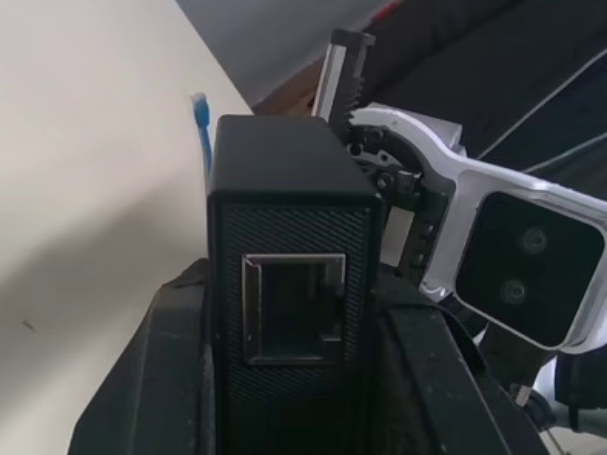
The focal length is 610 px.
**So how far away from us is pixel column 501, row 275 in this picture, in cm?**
roughly 18 centimeters

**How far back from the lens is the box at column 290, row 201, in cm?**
roughly 7 centimeters

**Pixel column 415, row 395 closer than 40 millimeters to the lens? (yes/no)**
no

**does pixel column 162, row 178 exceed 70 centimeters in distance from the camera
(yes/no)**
no

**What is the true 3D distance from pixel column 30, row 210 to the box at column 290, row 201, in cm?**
roughly 22 centimeters

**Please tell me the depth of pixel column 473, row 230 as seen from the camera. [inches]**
roughly 7 inches

